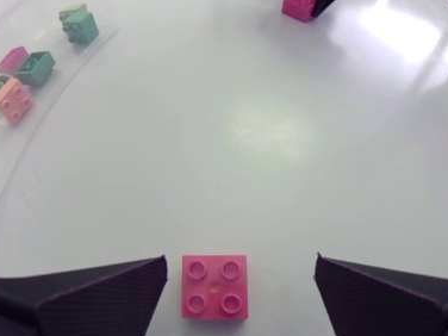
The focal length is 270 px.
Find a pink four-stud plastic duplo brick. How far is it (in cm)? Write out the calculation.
Position in the image: (216, 294)
Opposite edges: (181, 287), (246, 287)
Size in the image = 246 - 181 = 65 px
Actual size ≈ 3.1 cm
Depth = focal length * actual size / size in the image = 270 * 3.1 / 65 = 12.9 cm
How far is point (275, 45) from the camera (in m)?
0.224
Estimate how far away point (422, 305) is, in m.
0.045
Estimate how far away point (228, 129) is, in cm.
18.2
